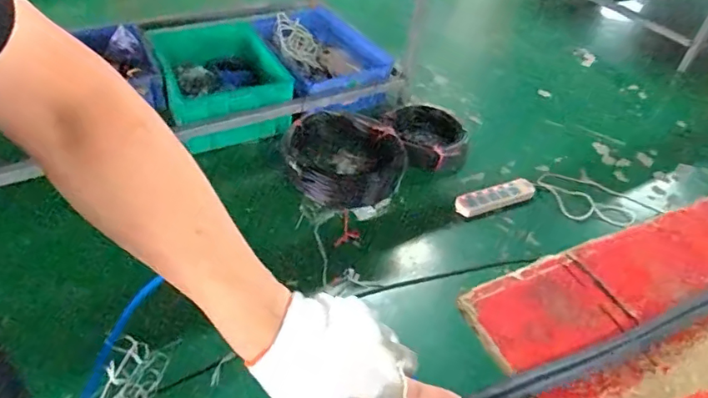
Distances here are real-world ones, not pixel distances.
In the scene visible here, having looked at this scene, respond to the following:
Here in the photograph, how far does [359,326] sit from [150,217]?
7.48 inches

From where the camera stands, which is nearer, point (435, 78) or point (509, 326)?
point (509, 326)

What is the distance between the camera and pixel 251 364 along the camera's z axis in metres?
0.40

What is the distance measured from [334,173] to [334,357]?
4.470 feet

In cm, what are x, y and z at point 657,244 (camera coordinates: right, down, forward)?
(34.2, 5.0, 58.8)

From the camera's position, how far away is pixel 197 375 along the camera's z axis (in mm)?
1213

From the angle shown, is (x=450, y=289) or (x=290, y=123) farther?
(x=290, y=123)

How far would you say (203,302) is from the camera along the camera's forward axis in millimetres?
395

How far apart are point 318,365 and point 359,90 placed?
1617 millimetres

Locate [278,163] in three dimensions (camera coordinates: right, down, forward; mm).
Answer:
(-268, -128, 1757)

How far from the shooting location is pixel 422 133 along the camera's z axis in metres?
1.92

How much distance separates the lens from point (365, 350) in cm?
42.1

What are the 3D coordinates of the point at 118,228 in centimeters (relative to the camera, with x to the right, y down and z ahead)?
(-17.5, 2.1, 37.4)

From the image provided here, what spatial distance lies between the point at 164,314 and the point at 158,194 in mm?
978

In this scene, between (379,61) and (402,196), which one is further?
(379,61)

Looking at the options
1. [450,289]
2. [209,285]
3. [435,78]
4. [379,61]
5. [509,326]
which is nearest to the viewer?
[209,285]

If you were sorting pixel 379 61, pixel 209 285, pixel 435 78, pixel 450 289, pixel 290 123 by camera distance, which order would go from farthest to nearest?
1. pixel 435 78
2. pixel 379 61
3. pixel 290 123
4. pixel 450 289
5. pixel 209 285

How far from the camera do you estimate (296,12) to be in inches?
91.86

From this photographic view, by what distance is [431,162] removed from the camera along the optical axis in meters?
1.79

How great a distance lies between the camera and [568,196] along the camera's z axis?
67.98 inches

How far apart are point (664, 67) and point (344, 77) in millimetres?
1612

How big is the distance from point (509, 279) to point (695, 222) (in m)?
0.25

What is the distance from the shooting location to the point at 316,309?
1.437ft
